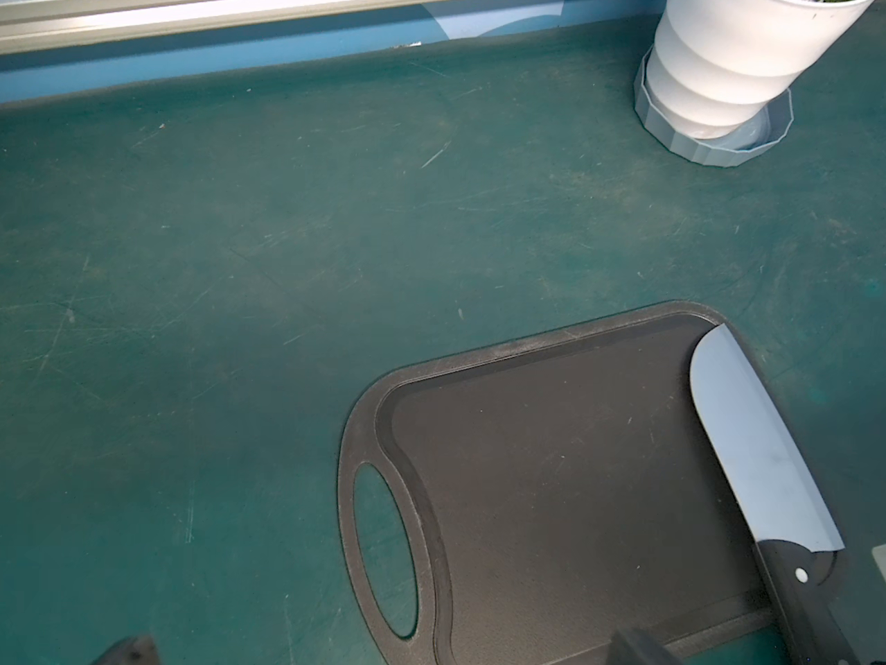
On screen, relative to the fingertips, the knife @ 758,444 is higher.
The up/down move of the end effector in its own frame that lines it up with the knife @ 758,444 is 3.7 inches down.
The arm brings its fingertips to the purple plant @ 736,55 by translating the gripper 9.5 inches to the right, 4.8 inches up and 12.3 inches forward.
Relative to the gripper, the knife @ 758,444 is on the right.
